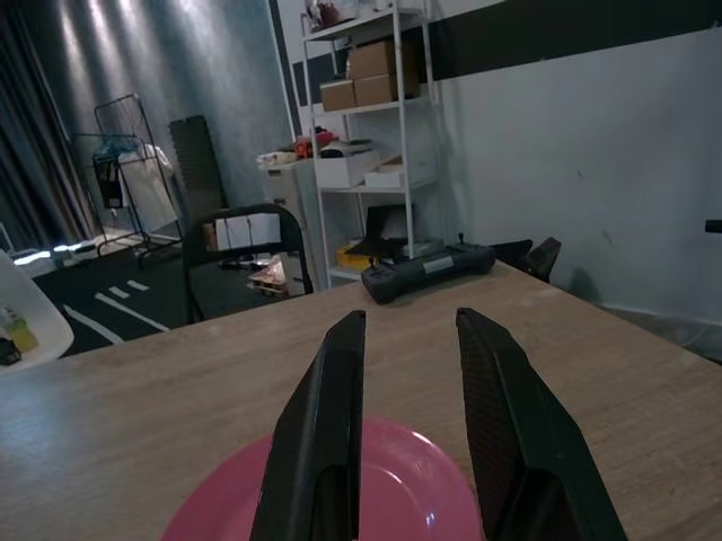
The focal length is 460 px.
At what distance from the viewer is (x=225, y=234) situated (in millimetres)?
1404

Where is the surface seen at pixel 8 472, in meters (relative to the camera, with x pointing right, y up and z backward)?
(-0.321, -0.192, -0.411)

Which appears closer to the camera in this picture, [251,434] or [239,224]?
[251,434]

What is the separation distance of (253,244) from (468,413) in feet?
4.47

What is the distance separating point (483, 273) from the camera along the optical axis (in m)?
0.67

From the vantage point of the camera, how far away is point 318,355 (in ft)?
0.28

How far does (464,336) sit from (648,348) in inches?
16.49

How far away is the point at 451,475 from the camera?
0.31m

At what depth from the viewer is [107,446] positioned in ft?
1.39

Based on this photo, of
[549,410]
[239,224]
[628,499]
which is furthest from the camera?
[239,224]

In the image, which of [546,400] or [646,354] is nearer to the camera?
[546,400]

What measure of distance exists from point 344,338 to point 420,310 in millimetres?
504

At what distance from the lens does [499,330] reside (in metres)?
0.09

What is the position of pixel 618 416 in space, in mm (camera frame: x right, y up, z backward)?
(200, -120, -351)

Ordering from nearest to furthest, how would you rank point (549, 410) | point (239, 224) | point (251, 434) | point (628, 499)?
point (549, 410) < point (628, 499) < point (251, 434) < point (239, 224)

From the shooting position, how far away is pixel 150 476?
1.234ft

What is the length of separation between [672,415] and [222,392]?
407mm

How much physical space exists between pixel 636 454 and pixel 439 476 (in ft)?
0.46

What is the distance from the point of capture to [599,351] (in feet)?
1.44

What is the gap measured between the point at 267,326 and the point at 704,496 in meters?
0.48

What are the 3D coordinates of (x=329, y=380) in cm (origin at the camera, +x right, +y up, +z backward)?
(-0.5, -2.0, -7.6)

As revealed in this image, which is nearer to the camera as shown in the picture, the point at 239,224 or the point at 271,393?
the point at 271,393

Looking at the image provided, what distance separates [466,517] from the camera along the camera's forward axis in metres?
0.28
